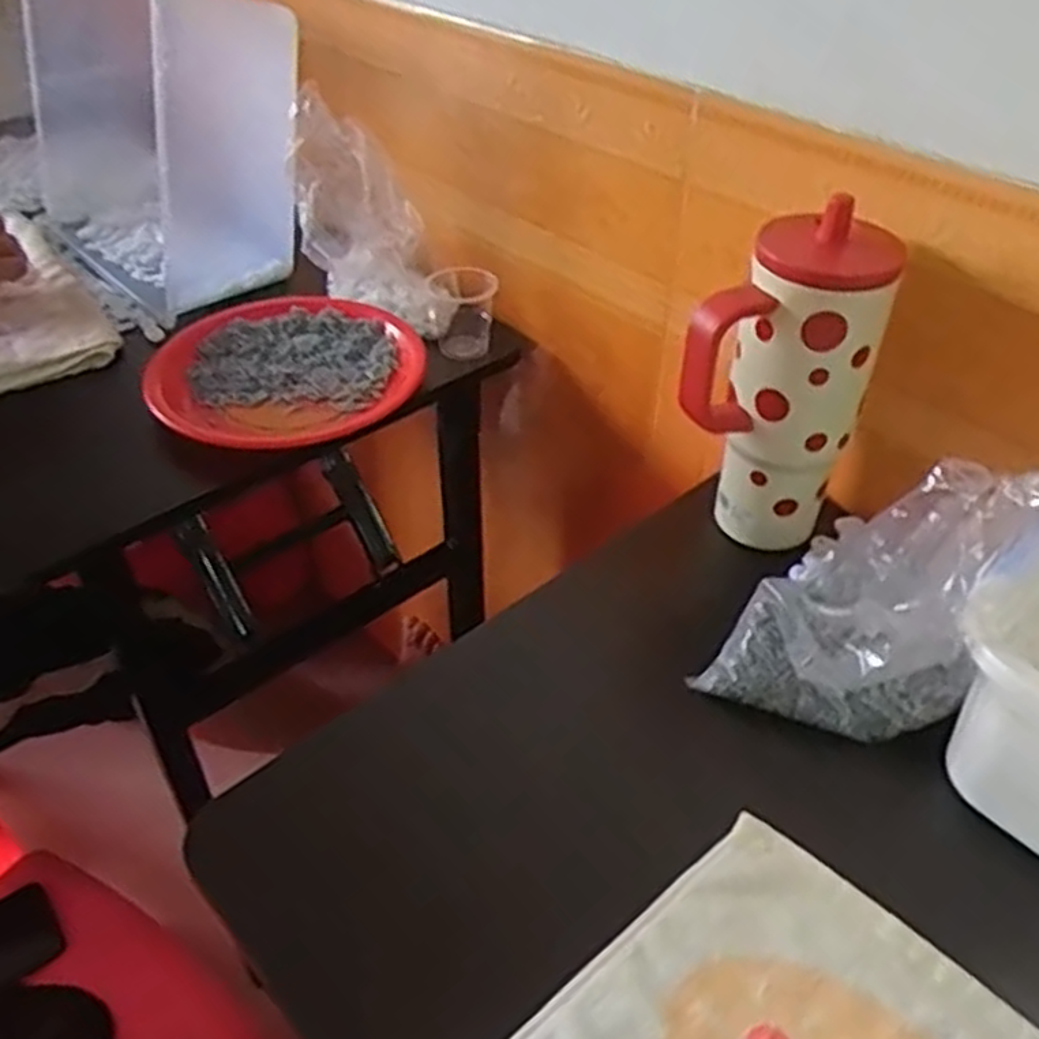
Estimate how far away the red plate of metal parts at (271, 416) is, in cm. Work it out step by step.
Edge pixels: (140, 389), (426, 357)
True span ≈ 25.1 cm
Span in pixels = √((426 − 140)² + (389 − 357)²) = 288 px
Focal length ≈ 930 px
Distance from the camera = focal length × true span ÷ span in pixels = 930 × 25.1 ÷ 288 = 81.1 cm
